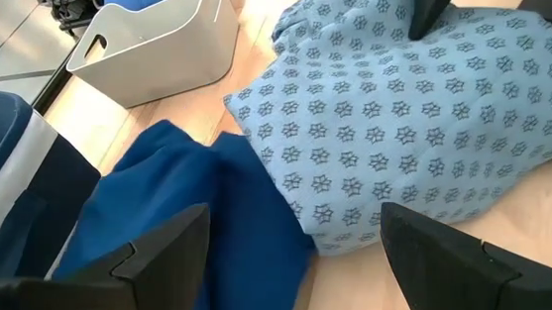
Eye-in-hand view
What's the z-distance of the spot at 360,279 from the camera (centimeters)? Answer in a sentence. The spot at 360,279 is at a depth of 20 centimeters.
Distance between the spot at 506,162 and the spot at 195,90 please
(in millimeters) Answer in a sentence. The distance of the spot at 506,162 from the spot at 195,90 is about 334 millimeters.
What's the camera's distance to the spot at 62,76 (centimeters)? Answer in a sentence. Seen from the camera, the spot at 62,76 lies at a depth of 58 centimeters.
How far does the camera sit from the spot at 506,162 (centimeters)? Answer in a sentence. The spot at 506,162 lies at roughly 18 centimeters from the camera.
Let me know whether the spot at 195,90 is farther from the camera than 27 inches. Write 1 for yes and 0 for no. 0
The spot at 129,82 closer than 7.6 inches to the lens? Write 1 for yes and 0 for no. 0
